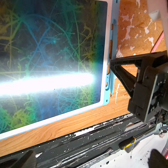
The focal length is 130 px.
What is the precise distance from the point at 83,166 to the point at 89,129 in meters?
0.101

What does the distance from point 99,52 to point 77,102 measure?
0.092 metres

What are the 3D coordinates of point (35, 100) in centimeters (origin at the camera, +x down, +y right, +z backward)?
(2.4, -7.2, -19.7)

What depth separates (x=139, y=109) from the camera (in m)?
0.160

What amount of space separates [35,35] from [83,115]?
0.162 m

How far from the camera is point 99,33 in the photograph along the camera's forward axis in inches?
8.08

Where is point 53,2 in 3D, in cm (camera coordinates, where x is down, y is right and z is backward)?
(-9.5, -3.7, -16.1)

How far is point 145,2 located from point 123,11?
0.055m

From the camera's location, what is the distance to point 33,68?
178 millimetres

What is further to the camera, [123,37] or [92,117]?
[92,117]

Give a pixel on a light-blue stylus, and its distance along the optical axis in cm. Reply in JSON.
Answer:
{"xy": [111, 80], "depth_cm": 26.0}

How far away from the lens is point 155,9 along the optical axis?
143 mm

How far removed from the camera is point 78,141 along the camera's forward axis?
28.5 cm

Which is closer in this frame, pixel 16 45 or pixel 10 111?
pixel 16 45

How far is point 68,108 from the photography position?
23.0cm

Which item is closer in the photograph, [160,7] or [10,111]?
[160,7]

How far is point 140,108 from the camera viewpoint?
6.20 inches

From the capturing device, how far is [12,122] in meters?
0.193
